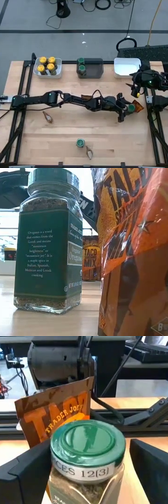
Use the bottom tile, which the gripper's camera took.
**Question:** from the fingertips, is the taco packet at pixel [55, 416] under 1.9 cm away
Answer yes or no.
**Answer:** No.

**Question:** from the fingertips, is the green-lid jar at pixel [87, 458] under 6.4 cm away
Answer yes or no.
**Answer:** Yes.

